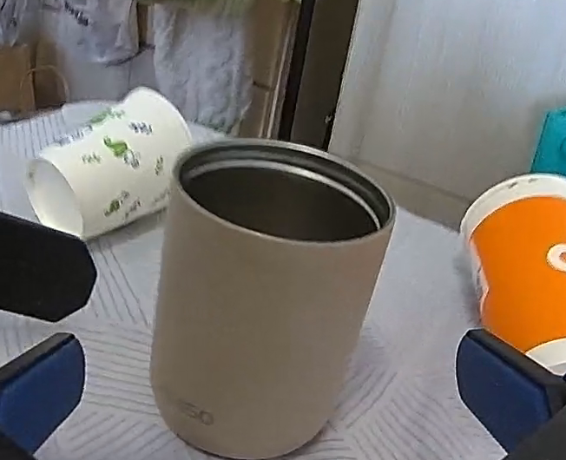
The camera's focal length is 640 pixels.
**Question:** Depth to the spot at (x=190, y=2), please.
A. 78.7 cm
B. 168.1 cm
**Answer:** A. 78.7 cm

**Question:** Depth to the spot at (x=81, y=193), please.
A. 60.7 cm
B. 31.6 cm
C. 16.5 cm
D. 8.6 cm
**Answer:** B. 31.6 cm

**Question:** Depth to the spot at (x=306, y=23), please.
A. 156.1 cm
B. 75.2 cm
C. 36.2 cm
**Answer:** B. 75.2 cm

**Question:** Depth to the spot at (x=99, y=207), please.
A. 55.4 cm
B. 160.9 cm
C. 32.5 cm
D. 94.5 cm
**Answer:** C. 32.5 cm

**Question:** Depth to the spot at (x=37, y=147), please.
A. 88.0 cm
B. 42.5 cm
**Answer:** B. 42.5 cm

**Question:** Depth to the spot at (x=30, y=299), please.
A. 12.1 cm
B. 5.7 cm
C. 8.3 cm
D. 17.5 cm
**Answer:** A. 12.1 cm

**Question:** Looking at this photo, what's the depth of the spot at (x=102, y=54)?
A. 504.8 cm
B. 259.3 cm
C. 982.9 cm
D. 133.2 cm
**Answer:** D. 133.2 cm

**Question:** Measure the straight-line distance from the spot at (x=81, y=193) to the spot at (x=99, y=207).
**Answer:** 1.3 cm

